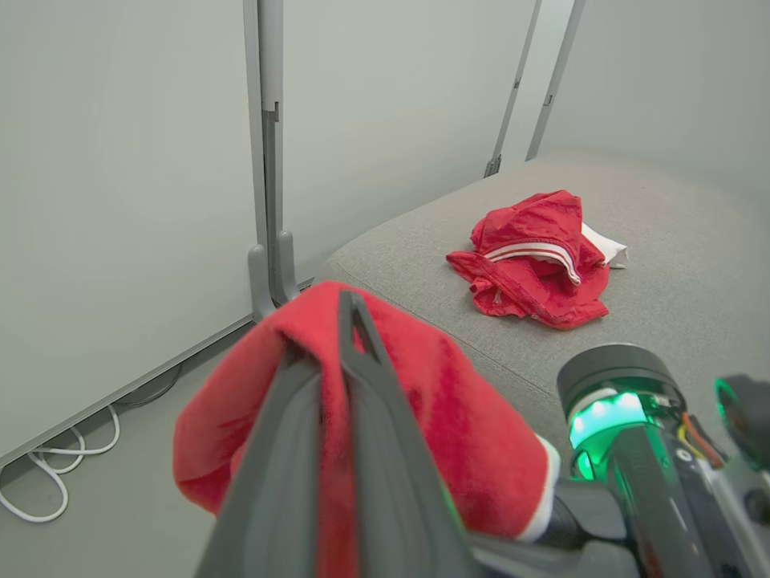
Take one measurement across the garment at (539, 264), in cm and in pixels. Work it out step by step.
Actual span ~ 17.3 cm
Edge pixels: (489, 213), (592, 319)
Apparent span = sqrt((592 - 489)**2 + (319 - 213)**2) = 148 px
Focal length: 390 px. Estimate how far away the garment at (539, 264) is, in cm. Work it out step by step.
Depth = focal length * actual span / apparent span = 390 * 17.3 / 148 = 45.6 cm
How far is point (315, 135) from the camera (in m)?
0.78
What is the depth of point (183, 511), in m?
0.59
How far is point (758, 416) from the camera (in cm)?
6.6
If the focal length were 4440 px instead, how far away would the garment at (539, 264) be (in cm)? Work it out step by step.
Depth = focal length * actual span / apparent span = 4440 * 17.3 / 148 = 519.0 cm
